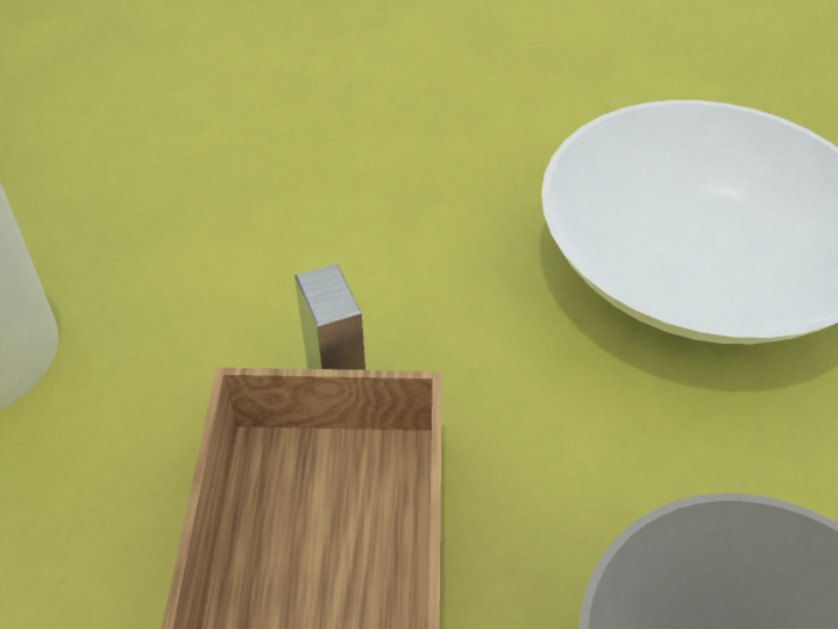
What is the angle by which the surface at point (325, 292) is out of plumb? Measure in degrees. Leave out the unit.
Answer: 90
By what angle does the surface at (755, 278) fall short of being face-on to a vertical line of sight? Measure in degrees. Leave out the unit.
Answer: 0
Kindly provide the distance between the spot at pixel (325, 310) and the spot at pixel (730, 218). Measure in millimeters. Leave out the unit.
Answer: 206
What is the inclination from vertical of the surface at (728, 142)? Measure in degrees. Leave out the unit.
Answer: 37
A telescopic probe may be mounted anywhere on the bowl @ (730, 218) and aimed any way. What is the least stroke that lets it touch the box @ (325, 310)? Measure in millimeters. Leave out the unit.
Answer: 88
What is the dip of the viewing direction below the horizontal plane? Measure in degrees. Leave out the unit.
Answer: 49
